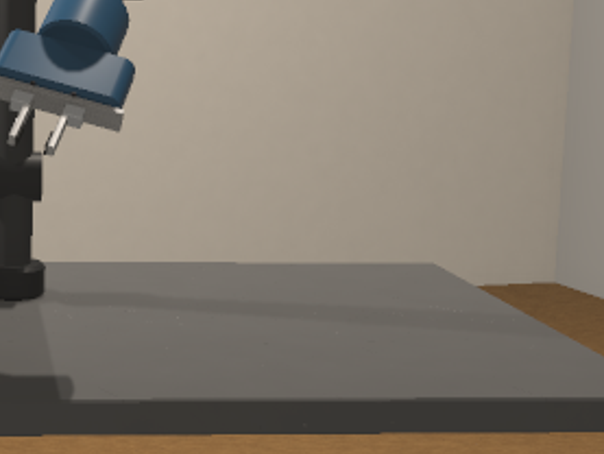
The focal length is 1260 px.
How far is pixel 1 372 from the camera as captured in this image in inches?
41.20

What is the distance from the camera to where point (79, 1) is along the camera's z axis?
102.9cm

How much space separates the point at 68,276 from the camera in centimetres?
143.2

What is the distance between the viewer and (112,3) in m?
1.046

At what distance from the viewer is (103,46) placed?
1021 millimetres

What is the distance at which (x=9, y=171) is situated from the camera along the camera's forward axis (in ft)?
4.195
